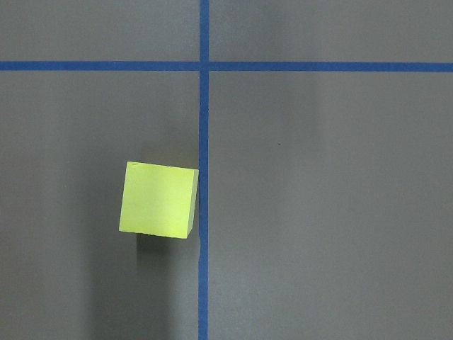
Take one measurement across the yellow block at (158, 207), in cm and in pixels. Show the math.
Physical size ~ 6.1 cm
Opposite edges: (155, 235), (163, 166)
Apparent size = sqrt((163 - 155)**2 + (235 - 166)**2) = 69 px
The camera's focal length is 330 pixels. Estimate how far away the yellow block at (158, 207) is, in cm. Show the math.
Distance = focal length * physical size / apparent size = 330 * 6.1 / 69 = 29.2 cm
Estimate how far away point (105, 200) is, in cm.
34.9
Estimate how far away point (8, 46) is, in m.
0.348
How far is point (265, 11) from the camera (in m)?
0.351
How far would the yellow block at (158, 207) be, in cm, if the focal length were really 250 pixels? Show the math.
Distance = focal length * physical size / apparent size = 250 * 6.1 / 69 = 22.1 cm
